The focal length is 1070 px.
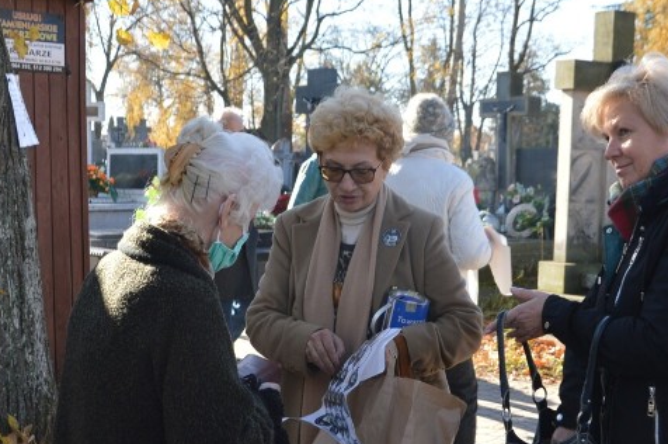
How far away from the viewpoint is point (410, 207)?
320cm

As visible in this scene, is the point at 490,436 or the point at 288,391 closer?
the point at 288,391

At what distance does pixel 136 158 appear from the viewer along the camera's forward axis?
20101mm

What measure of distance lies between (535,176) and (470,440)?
18593mm

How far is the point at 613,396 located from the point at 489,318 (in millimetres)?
8569

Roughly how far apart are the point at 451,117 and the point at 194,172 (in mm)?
2837

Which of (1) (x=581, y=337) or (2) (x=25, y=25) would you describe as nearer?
(1) (x=581, y=337)

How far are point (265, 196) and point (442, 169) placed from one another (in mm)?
2457

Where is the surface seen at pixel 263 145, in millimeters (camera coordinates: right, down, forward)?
(-162, -175, 2500)

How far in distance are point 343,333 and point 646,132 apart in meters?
1.06

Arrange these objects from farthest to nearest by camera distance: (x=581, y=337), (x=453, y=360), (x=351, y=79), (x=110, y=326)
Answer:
(x=351, y=79), (x=453, y=360), (x=581, y=337), (x=110, y=326)

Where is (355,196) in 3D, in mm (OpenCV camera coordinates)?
(64, -74, 3114)

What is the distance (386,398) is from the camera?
9.16 ft

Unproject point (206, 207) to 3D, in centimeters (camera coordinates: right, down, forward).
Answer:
(-27, -3, 236)

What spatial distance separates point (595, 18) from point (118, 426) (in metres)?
10.3

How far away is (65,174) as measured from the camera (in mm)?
6953

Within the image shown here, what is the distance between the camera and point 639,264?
8.14 ft

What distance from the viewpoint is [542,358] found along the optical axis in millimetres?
9356

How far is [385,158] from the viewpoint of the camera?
314 cm

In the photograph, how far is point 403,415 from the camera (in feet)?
9.16

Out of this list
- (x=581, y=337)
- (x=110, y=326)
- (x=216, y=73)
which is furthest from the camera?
(x=216, y=73)

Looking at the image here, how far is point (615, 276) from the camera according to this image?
8.59 ft

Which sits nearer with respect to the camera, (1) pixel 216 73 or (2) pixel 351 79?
(1) pixel 216 73
